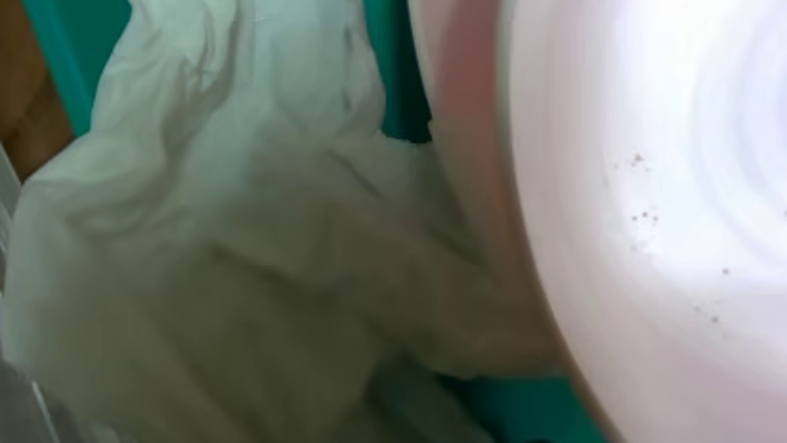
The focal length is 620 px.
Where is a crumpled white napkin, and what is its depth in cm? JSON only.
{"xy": [260, 281], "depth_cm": 9.1}
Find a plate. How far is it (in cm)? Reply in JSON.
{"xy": [738, 186], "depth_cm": 9.6}
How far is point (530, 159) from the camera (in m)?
0.088
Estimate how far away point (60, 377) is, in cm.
8.7
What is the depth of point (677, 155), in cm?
9.4
